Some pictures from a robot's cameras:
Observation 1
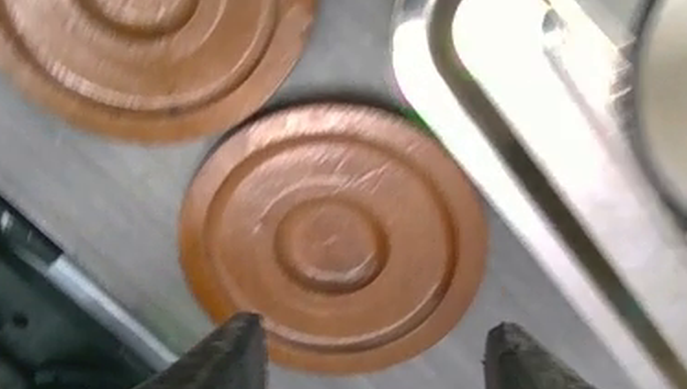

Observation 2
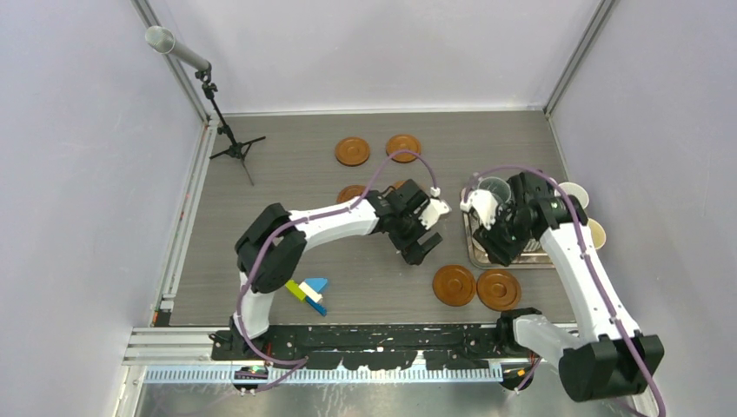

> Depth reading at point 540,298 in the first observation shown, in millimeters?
approx. 299 millimetres
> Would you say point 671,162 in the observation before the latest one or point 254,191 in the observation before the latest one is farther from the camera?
point 254,191 in the observation before the latest one
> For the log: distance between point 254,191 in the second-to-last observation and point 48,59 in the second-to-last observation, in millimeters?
approx. 78 millimetres
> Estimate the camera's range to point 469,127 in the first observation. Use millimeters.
approx. 261 millimetres
